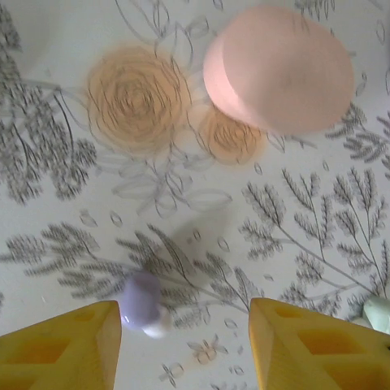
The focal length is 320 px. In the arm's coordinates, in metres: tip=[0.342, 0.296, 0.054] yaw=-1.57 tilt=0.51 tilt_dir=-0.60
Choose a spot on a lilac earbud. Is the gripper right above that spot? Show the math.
Lilac earbud: at (141, 303)
Going straight down, the gripper lands at: (156, 280)
Error right in the image ≈ -0.007 m
Error up in the image ≈ -0.009 m
Image right, in the arm's axes = (cos(yaw), sin(yaw)) = (cos(-1.57), sin(-1.57)) = (0.001, -1.000)
Image up, in the arm's axes = (-sin(yaw), cos(yaw)) = (1.000, 0.001)
Move = error right * image right + error up * image up = -0.007 * (0.001, -1.000) + (-0.009) * (1.000, 0.001) = (-0.009, 0.007) m
Target = tip + move = (0.342, 0.296) + (-0.009, 0.007) = (0.333, 0.303) m
Length of the move = sqrt((-0.009)^2 + 0.007^2) = 0.011 m
Lined up (within 0.02 m)? 0.011 < 0.02, so yes
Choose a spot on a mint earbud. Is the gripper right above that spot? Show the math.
Mint earbud: at (380, 315)
Going straight down, the gripper lands at: (156, 280)
Error right in the image ≈ 0.112 m
Error up in the image ≈ -0.027 m
Image right, in the arm's axes = (cos(yaw), sin(yaw)) = (cos(-1.57), sin(-1.57)) = (0.001, -1.000)
Image up, in the arm's axes = (-sin(yaw), cos(yaw)) = (1.000, 0.001)
Move = error right * image right + error up * image up = 0.112 * (0.001, -1.000) + (-0.027) * (1.000, 0.001) = (-0.027, -0.112) m
Target = tip + move = (0.342, 0.296) + (-0.027, -0.112) = (0.315, 0.184) m
Length of the move = sqrt((-0.027)^2 + (-0.112)^2) = 0.115 m
Lined up (within 0.02 m)? 0.115 >= 0.02, so no
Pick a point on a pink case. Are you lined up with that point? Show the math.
Pink case: at (276, 69)
Going straight down, the gripper lands at: (156, 280)
Error right in the image ≈ 0.039 m
Error up in the image ≈ 0.079 m
Image right, in the arm's axes = (cos(yaw), sin(yaw)) = (cos(-1.57), sin(-1.57)) = (0.001, -1.000)
Image up, in the arm's axes = (-sin(yaw), cos(yaw)) = (1.000, 0.001)
Move = error right * image right + error up * image up = 0.039 * (0.001, -1.000) + 0.079 * (1.000, 0.001) = (0.079, -0.039) m
Target = tip + move = (0.342, 0.296) + (0.079, -0.039) = (0.421, 0.257) m
Length of the move = sqrt(0.079^2 + (-0.039)^2) = 0.088 m
Lined up (within 0.02 m)? 0.088 >= 0.02, so no
